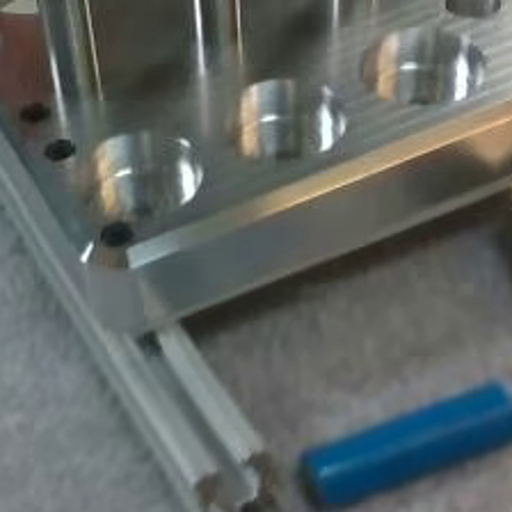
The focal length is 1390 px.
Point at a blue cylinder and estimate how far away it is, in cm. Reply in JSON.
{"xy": [474, 424], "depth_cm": 40.9}
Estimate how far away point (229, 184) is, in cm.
43.5
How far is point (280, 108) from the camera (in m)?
0.462
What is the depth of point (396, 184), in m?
0.445
